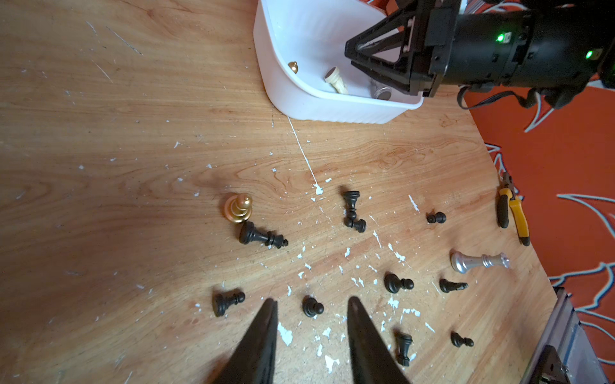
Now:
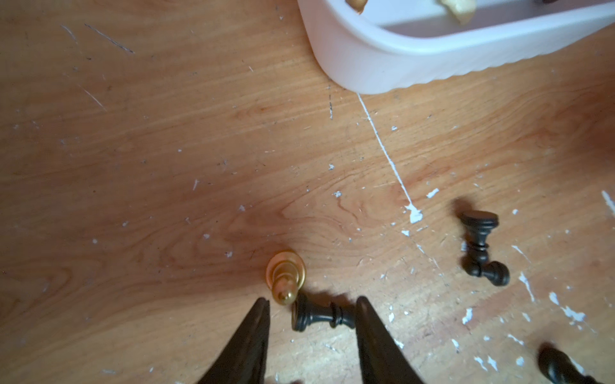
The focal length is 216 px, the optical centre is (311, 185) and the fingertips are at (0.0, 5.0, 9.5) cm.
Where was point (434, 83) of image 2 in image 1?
[328, 123]
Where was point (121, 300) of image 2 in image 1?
[97, 215]
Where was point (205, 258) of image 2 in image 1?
[177, 194]
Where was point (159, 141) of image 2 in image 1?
[152, 111]
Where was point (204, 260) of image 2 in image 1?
[176, 195]
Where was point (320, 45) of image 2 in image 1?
[270, 85]
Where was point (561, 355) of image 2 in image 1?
[394, 275]
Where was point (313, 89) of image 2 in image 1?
[263, 109]
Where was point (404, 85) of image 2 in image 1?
[313, 118]
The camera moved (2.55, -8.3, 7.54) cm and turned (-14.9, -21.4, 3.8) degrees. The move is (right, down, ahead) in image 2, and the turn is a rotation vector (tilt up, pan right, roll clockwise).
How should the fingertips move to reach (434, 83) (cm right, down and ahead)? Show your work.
Match in image 1: (328, 123)
Lens distortion: small
With the camera's turn undone = (328, 123) rotated by (14.9, 21.4, -3.8) degrees = (417, 39)
Disparity in y = 39 - 83 = -44 px
Pixels from centre = 39 - 185 = -146 px
Depth = (focal length · move down - pixels from centre · move ahead) / disparity = (216 · (-8.3) - (-146) · 7.54) / (-44) = (-1792.8 - (-1100.84)) / (-44) = -691.96 / (-44) = 15.7 cm
Right of the camera ≈ 9.0 cm
Down from the camera ≈ -7.0 cm
From the fingertips = (right, down, depth) - fingertips = (9.0, -7.0, 15.7) - (0.0, 5.0, 9.5) = (9.0, -12.0, 6.2) cm
Between the fingers? no
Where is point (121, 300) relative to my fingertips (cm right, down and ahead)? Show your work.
Match in image 1: (97, 215)
Lens distortion: small
With the camera's turn undone = (97, 215) rotated by (14.9, 21.4, -3.8) degrees = (219, 166)
Disparity in y = 166 - 300 = -134 px
Pixels from centre = 166 - 185 = -19 px
Depth = (focal length · move down - pixels from centre · move ahead) / disparity = (216 · (-8.3) - (-19) · 7.54) / (-134) = (-1792.8 - (-143.26)) / (-134) = -1649.54 / (-134) = 12.3 cm
Right of the camera ≈ -10.8 cm
Down from the camera ≈ 6.2 cm
From the fingertips = (right, down, depth) - fingertips = (-10.8, 6.2, 12.3) - (0.0, 5.0, 9.5) = (-10.8, 1.2, 2.8) cm
Between the fingers? no
